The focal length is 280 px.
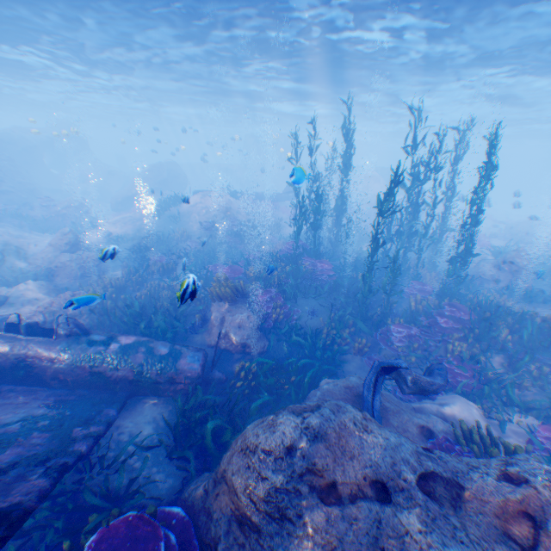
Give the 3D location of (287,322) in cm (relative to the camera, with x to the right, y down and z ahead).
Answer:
(44, 180, 1055)

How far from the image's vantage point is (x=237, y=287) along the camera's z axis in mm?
10219

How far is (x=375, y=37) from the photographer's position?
15.3 m

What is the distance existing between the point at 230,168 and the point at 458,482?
48.1 metres

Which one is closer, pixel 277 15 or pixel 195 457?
pixel 195 457

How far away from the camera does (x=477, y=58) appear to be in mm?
17484

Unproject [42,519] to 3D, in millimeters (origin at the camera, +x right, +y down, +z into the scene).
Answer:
(-3919, 4108, 4637)

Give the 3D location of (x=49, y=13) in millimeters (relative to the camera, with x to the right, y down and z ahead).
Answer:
(-11798, -13686, 14383)

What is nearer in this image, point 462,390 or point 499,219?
point 462,390

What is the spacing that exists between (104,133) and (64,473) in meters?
95.4

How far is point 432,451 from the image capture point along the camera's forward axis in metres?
4.35

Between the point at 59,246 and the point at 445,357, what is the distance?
18.1m

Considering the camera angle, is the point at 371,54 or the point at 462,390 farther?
the point at 371,54

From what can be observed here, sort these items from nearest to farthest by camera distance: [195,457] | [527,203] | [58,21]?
[195,457], [58,21], [527,203]

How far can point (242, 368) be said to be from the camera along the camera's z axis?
28.8 feet

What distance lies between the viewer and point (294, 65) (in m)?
20.0

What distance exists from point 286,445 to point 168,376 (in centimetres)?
416

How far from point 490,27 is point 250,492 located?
21.4m

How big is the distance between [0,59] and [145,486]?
33.0m

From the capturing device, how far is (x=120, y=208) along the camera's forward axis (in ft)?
97.3

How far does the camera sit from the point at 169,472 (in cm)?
557

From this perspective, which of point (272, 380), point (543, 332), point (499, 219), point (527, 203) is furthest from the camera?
point (527, 203)

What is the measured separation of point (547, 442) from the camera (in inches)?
246
